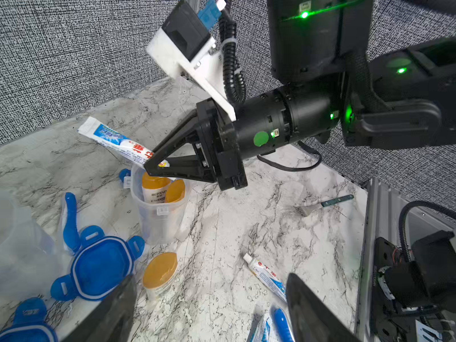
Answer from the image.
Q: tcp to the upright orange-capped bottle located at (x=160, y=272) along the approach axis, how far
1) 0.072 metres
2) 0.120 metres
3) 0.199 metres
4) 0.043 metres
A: 1
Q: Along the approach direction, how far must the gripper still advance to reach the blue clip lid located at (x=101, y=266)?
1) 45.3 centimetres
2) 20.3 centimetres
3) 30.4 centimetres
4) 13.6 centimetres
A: 4
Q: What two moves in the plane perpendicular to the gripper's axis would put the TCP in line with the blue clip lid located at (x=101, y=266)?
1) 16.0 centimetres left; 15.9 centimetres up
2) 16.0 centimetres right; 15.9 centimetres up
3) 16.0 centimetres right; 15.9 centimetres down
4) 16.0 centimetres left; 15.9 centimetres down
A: 4
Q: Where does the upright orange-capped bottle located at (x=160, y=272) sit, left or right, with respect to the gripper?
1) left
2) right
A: 1
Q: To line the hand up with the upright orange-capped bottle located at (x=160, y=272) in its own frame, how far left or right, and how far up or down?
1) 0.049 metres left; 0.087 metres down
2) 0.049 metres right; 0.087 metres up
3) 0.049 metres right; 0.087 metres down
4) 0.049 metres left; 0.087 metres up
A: 1
